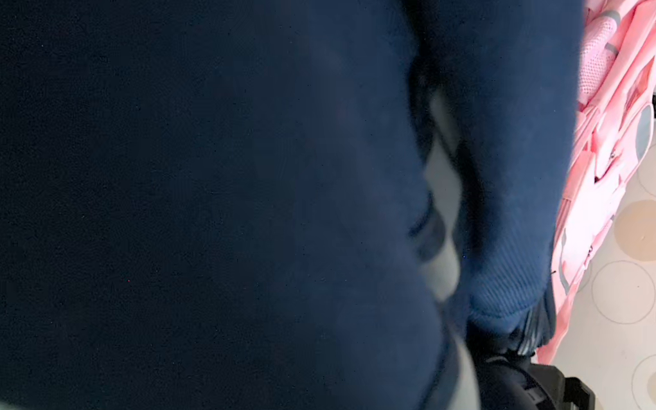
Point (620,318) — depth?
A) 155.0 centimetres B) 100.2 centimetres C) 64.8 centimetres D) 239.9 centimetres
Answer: C)
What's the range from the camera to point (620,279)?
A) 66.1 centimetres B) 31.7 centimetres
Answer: A)
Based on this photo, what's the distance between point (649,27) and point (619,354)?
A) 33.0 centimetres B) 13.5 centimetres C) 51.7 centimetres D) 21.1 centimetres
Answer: C)
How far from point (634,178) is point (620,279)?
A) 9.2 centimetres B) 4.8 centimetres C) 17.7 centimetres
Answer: C)
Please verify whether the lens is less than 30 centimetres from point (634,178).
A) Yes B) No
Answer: B)
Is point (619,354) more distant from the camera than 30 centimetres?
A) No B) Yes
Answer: B)
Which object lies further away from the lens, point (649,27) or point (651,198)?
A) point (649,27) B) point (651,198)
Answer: B)
